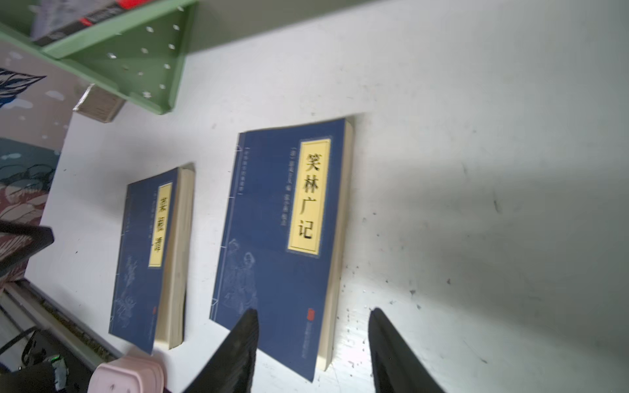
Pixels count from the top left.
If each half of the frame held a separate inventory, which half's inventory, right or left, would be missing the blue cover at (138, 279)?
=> Right.
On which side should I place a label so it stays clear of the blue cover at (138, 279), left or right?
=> Right.
